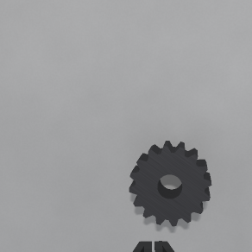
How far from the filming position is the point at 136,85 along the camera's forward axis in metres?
0.203

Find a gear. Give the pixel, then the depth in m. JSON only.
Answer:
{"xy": [165, 197], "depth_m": 0.191}

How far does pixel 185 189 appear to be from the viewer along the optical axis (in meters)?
0.188

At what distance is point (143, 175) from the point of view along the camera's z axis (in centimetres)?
19.1

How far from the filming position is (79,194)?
215 mm

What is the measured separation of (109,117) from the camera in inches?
8.17

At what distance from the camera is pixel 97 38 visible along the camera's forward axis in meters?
0.204
